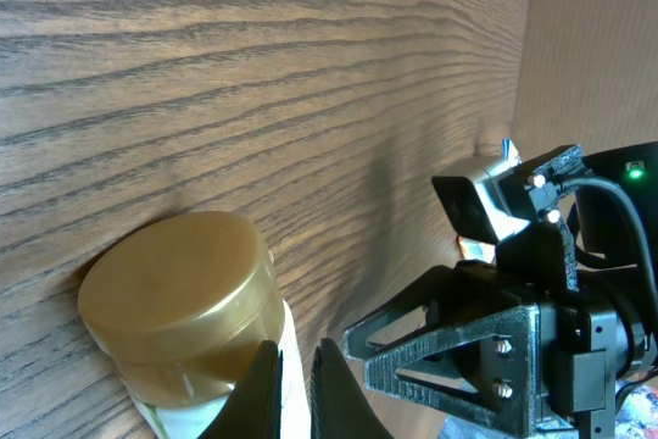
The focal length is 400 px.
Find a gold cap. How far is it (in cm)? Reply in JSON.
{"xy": [180, 285], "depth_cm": 9.5}
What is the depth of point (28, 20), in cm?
8.9
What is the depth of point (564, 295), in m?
0.18
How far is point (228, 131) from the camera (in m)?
0.14
